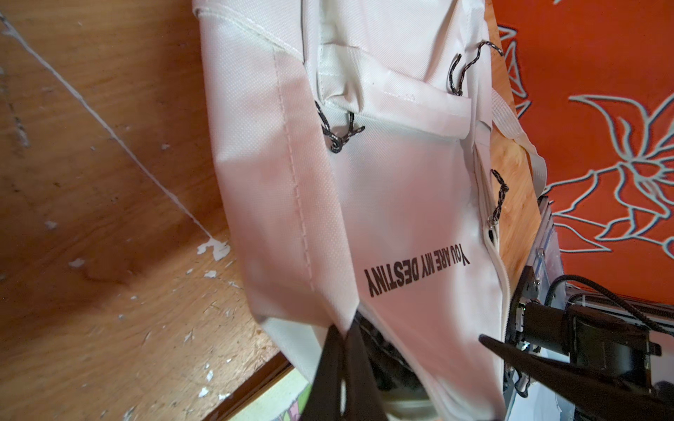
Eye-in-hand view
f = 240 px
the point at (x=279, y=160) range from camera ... 4.0in
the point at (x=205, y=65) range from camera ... 4.2in
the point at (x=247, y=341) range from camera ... 5.9in
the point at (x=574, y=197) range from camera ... 21.2in
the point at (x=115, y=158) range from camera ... 4.6in
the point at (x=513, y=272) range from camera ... 16.4in
